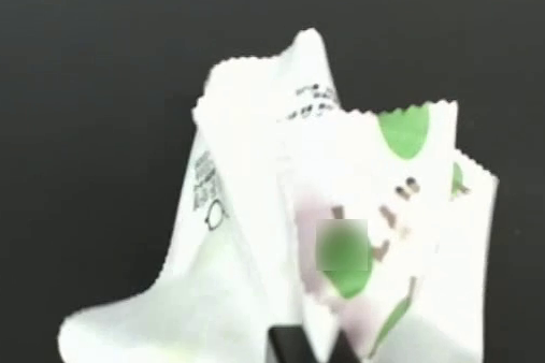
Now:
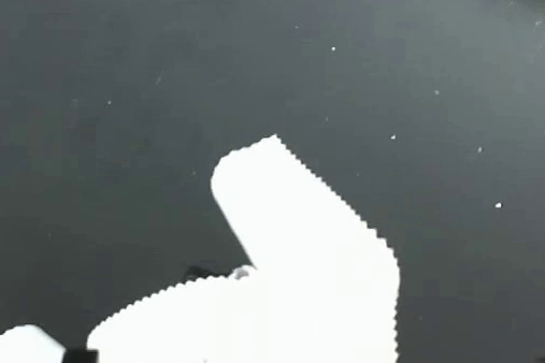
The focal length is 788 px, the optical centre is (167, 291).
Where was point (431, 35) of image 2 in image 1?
out of view
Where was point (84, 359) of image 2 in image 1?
on the gripper
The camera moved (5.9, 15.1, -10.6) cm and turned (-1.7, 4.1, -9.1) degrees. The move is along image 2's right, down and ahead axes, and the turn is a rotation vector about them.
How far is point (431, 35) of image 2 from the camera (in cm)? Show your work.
Match in image 1: out of view, so can't triangulate
Depth ≈ 40.3 cm
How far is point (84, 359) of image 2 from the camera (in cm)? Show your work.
Match in image 1: it moves with the camera, so can't triangulate
Depth ≈ 15.0 cm
